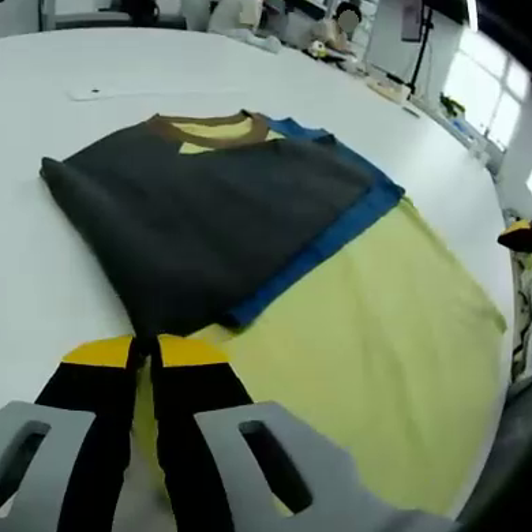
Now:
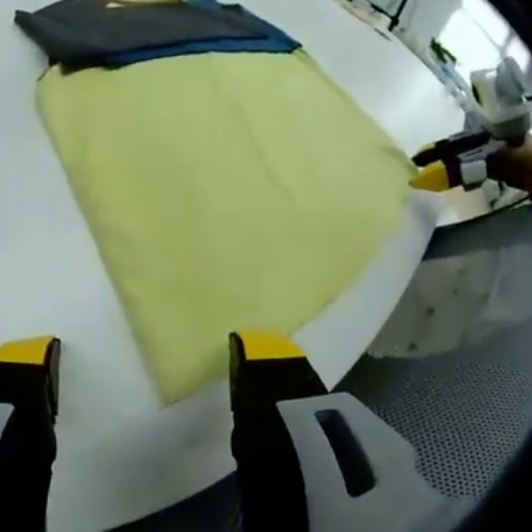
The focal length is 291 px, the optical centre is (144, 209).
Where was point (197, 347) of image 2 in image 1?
out of view
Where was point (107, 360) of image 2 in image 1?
out of view
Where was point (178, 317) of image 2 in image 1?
out of view
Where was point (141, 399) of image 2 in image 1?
out of view
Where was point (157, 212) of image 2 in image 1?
out of view
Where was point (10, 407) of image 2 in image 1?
on the gripper
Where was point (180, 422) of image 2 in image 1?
out of view
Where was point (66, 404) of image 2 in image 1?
out of view
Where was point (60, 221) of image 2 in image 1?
out of view
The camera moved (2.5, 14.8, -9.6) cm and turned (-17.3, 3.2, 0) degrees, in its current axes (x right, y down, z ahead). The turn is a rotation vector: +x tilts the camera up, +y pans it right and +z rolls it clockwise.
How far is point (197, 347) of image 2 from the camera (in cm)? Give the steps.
In image 1: out of view, so can't triangulate
Estimated depth: about 12.9 cm
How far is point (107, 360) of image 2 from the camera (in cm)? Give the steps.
In image 1: out of view, so can't triangulate
Estimated depth: about 12.1 cm
